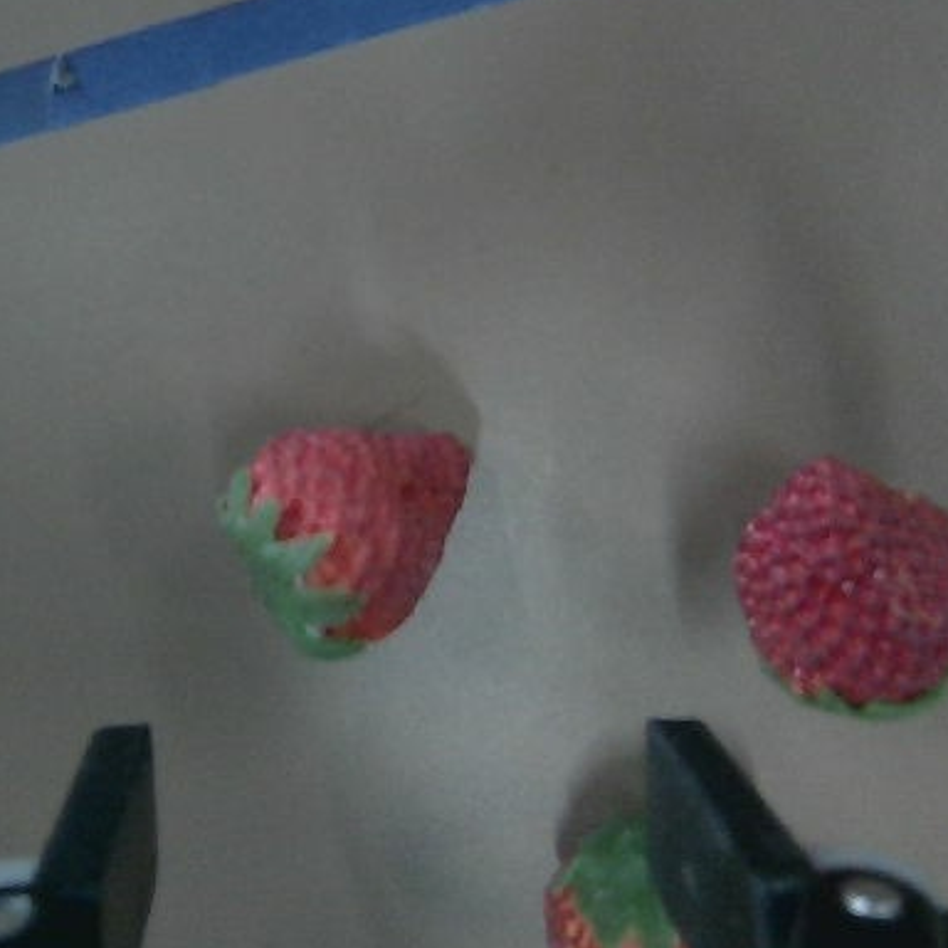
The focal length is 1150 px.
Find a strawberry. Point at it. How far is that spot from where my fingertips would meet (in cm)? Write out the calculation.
Where the fingertips would meet: pixel (396, 777), depth: about 16.0 cm
Strawberry: pixel (336, 514), depth: about 15.1 cm
Forward = object depth - fingertip depth = 15.1 - 16.0 = -0.9 cm
Right of the fingertips: about -0.9 cm
Down from the fingertips: about -3.8 cm
Straight-line distance = sqrt(forward^2 + right^2 + down^2) = sqrt((-0.9)^2 + (-0.9)^2 + (-3.8)^2) = 4.0 cm
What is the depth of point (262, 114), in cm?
16.3
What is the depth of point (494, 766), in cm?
18.6
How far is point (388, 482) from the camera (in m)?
0.154
